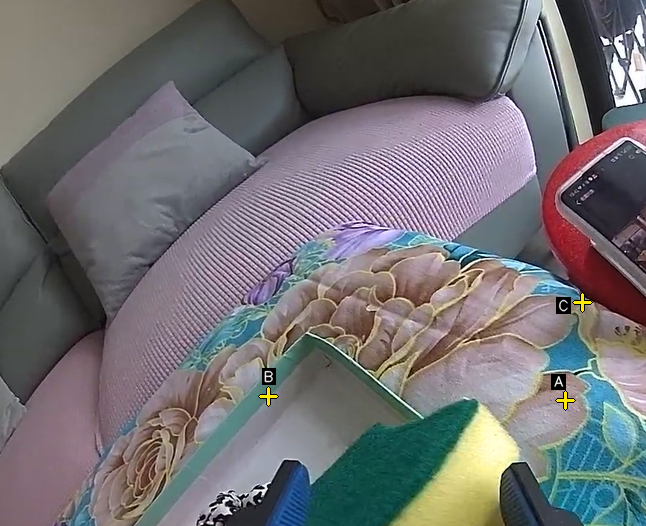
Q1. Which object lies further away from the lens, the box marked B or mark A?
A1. box marked B

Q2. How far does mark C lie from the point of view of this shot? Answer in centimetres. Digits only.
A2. 20.8

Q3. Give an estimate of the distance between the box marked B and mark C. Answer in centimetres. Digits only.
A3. 20.2

